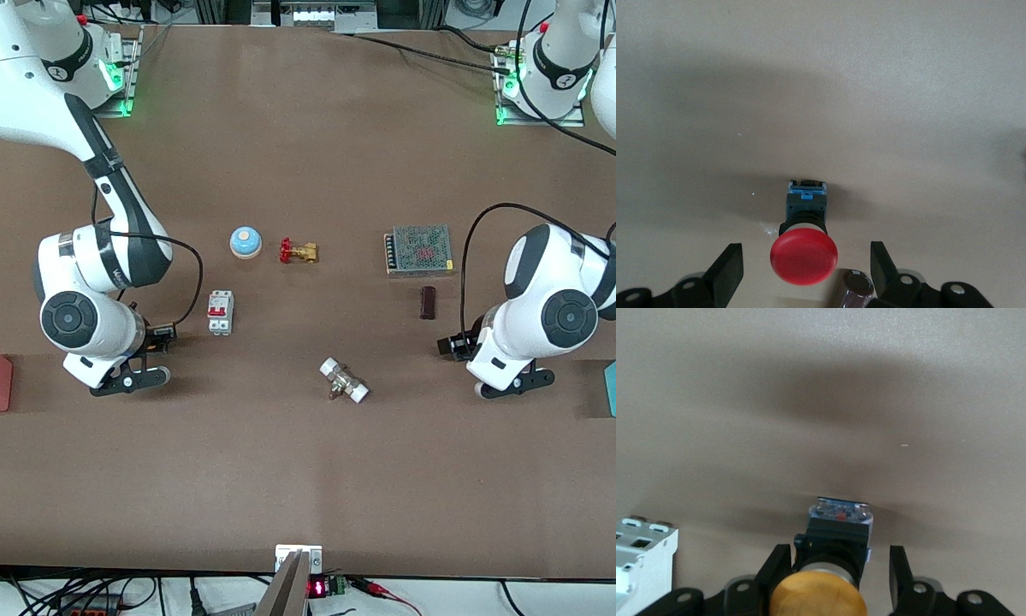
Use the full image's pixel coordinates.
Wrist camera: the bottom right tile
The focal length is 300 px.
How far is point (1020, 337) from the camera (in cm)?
15.5
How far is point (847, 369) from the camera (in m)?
0.162
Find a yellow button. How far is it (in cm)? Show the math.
Position in the image: (818, 607)
Opposite edges: (770, 603), (864, 603)
Size in the image = 864 - 770 = 94 px
True size ≈ 3.6 cm
Distance = focal length · true size / size in the image = 300 · 3.6 / 94 = 11.5 cm
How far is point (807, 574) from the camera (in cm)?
11.3
